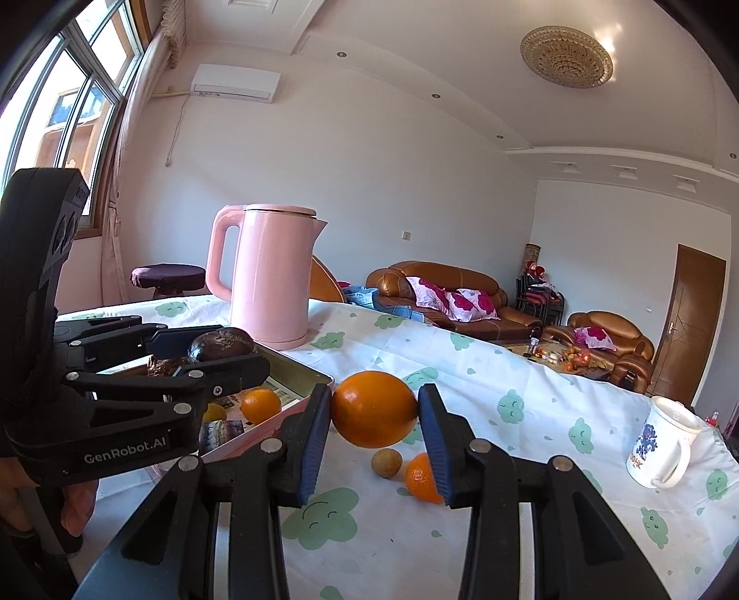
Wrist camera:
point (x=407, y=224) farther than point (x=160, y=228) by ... 115 centimetres.
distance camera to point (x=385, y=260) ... 296 centimetres.
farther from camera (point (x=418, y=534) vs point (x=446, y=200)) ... Point (x=446, y=200).
